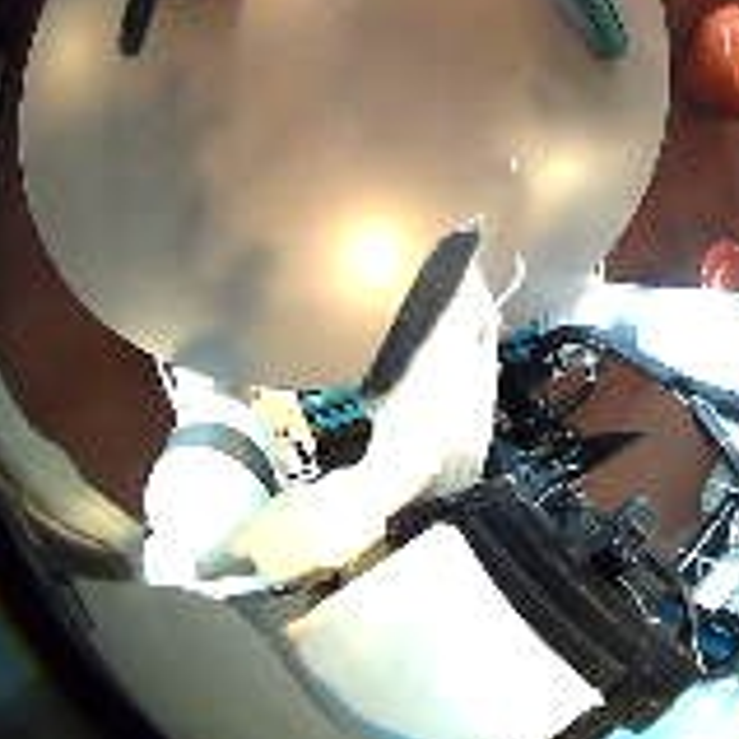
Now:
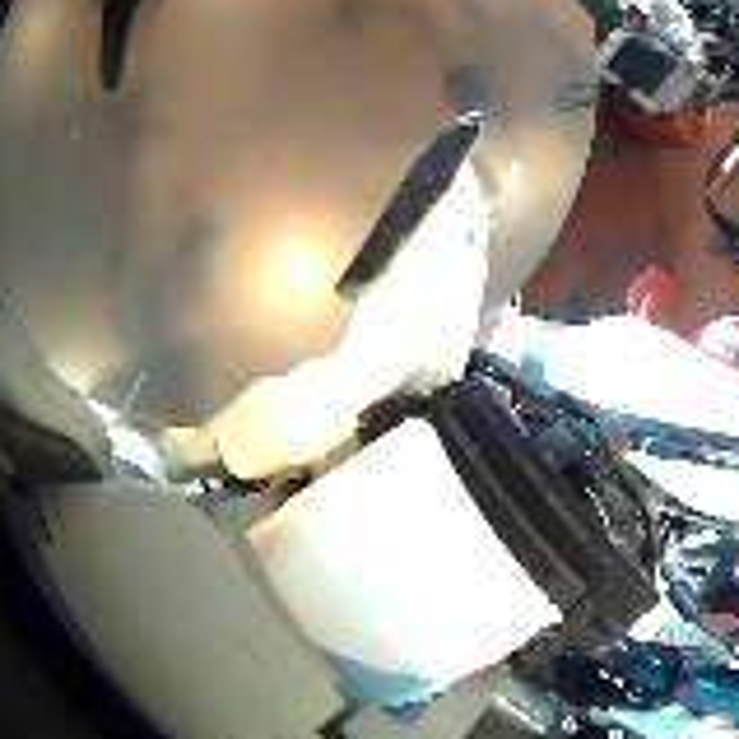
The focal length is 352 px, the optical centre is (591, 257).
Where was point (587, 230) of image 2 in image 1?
[664, 202]
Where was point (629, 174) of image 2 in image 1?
[700, 146]
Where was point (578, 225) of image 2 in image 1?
[649, 199]
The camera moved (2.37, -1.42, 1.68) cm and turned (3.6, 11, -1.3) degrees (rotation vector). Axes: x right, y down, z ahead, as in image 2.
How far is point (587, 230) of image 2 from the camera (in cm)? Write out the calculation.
In image 1: (664, 202)
Lens distortion: small
Without the rotation = (664, 202) rotated by (-3.6, -11, 1.3) degrees = (596, 226)
Parallax in x = 596 - 587 = 9 px, too small to triangulate
Depth by eye: about 186.4 cm
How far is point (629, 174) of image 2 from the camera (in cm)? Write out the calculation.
In image 1: (700, 146)
Lens distortion: small
Without the rotation = (700, 146) rotated by (-3.6, -11, 1.3) degrees = (630, 175)
Parallax in x = 630 - 629 = 1 px, too small to triangulate
Depth by eye: about 220.3 cm
